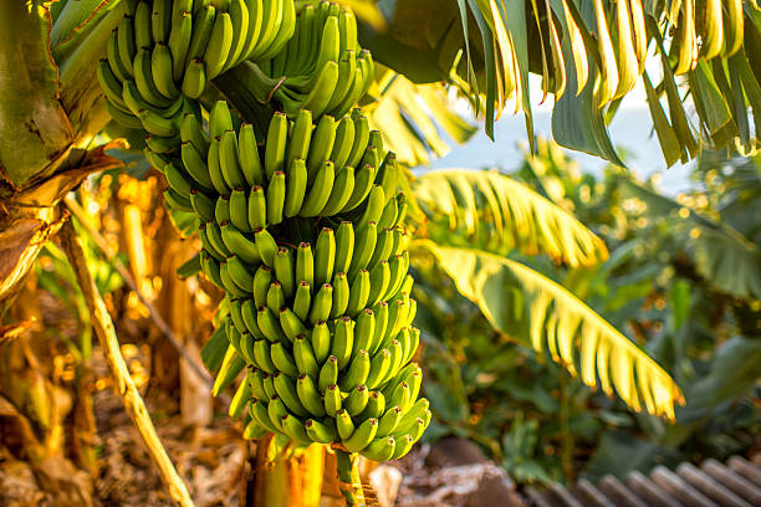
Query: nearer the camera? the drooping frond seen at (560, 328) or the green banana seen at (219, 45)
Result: The green banana
